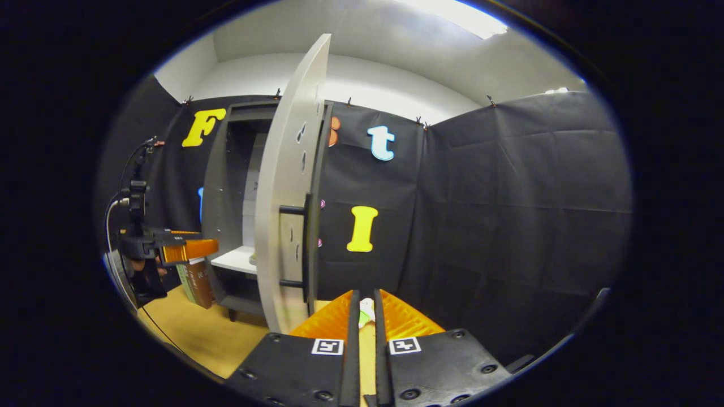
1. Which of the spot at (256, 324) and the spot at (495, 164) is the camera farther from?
The spot at (495, 164).
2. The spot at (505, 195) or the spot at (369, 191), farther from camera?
The spot at (369, 191).
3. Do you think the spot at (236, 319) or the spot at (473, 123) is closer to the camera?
The spot at (236, 319).
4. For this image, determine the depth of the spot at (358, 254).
859 mm.
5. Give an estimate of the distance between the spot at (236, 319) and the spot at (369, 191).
852 mm.
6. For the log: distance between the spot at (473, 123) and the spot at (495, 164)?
256 mm.
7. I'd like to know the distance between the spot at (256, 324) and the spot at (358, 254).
595 mm.
